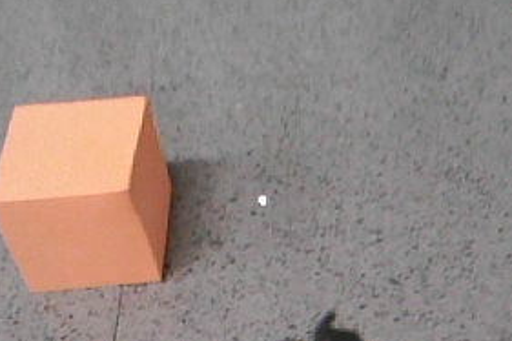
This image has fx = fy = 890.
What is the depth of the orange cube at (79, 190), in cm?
40.1
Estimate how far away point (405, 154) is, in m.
0.455
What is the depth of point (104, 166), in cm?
37.7
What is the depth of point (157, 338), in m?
0.387
